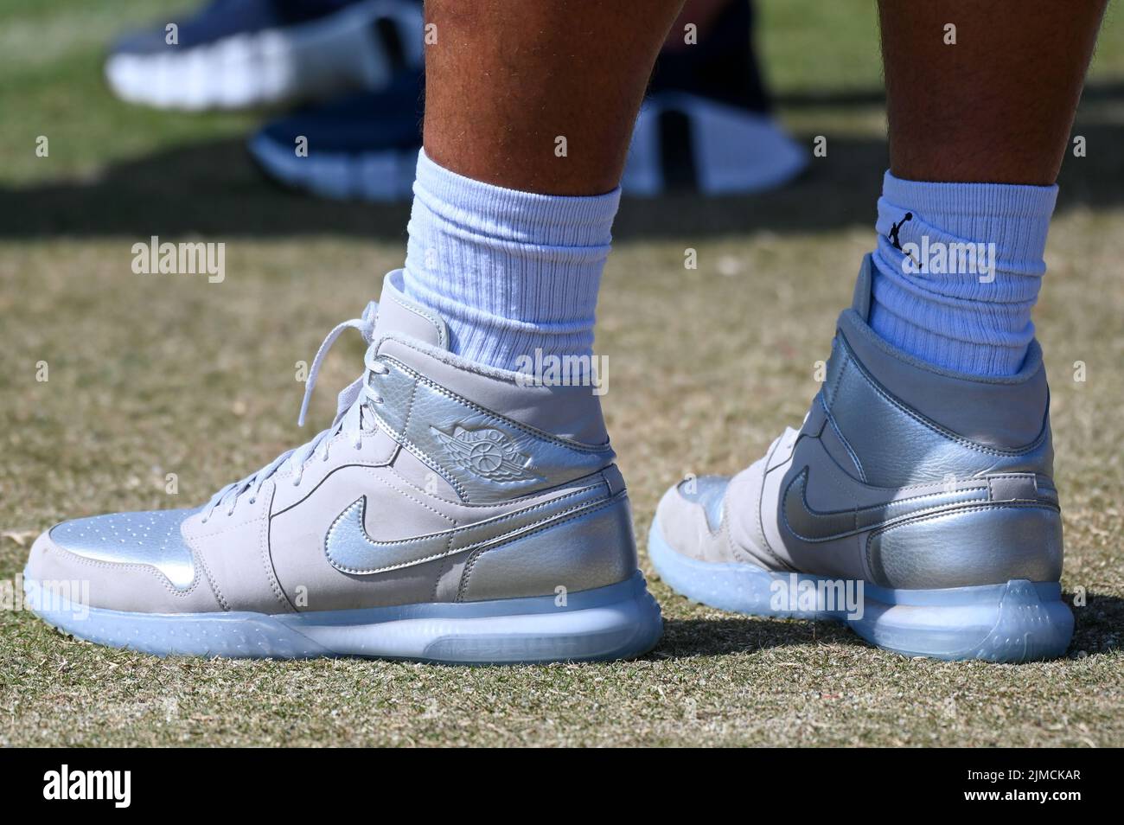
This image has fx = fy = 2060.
> Teleop here, how wide is the light blue crew sock near (x=506, y=265) so I can set the jaws?
My estimate is 3.8in.
> So how long's the rubber outsole near (x=388, y=629)?
11.9in or so.
